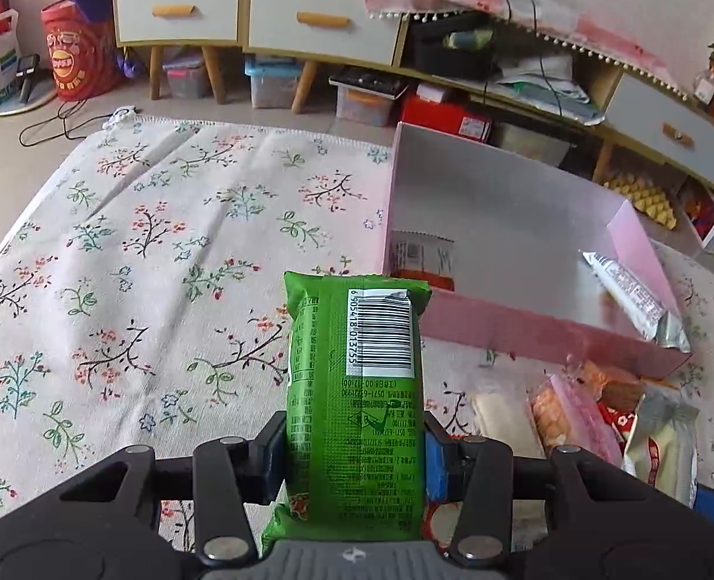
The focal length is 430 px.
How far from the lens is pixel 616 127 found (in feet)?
2.924

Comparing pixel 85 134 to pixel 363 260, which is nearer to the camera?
pixel 363 260

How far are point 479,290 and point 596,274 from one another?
0.126 m

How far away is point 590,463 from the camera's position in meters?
0.081

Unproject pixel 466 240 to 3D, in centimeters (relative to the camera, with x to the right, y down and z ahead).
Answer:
(8.7, -4.0, 33.5)

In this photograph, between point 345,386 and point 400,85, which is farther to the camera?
point 400,85

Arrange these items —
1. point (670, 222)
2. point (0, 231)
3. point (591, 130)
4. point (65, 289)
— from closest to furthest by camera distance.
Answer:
1. point (65, 289)
2. point (0, 231)
3. point (591, 130)
4. point (670, 222)

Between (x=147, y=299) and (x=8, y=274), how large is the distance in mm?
127

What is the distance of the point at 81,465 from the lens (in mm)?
178

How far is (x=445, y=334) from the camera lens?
0.859 feet

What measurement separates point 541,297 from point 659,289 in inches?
4.49

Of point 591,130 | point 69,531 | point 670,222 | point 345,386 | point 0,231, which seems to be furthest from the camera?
point 670,222

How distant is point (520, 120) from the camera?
0.956m

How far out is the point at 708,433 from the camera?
0.815ft

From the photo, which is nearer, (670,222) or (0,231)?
(0,231)

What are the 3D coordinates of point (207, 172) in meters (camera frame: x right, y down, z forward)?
(-0.126, -0.101, 0.341)

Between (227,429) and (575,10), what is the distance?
1131mm

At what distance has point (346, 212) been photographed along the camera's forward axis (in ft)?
1.084

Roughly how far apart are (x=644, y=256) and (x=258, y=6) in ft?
3.054

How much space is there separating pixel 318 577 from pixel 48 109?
1.499 metres

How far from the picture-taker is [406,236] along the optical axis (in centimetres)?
30.3

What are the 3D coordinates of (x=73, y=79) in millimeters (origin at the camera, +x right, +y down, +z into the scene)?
(-860, -667, 992)

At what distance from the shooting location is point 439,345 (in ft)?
0.863
